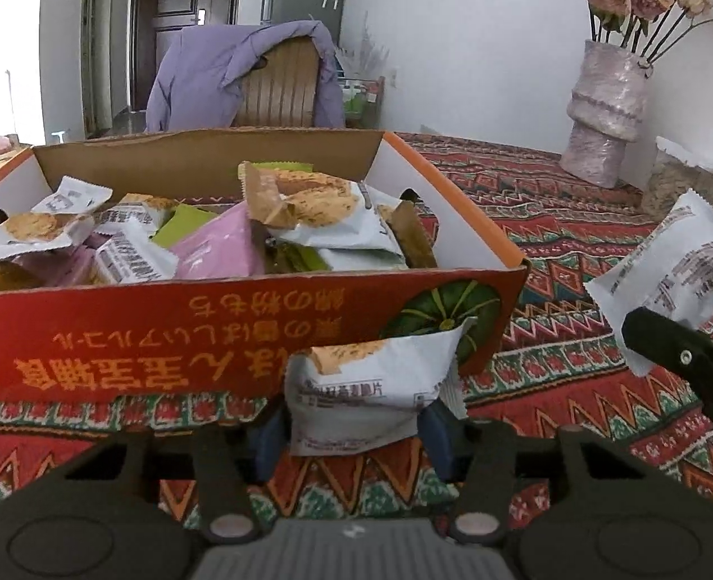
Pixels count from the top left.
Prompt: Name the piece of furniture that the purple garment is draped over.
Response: The purple garment is draped over a chair.

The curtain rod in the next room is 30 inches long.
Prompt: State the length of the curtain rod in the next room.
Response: The curtain rod in the next room is 30 inches long.

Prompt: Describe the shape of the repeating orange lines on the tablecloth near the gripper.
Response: The orange lines form a zigzag.

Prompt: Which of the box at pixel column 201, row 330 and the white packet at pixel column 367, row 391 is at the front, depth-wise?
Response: the white packet

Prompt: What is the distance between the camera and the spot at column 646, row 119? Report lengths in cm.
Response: 58.8 centimetres

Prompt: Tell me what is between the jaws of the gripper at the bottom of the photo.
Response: A white snack packet is between the gripper's jaws.

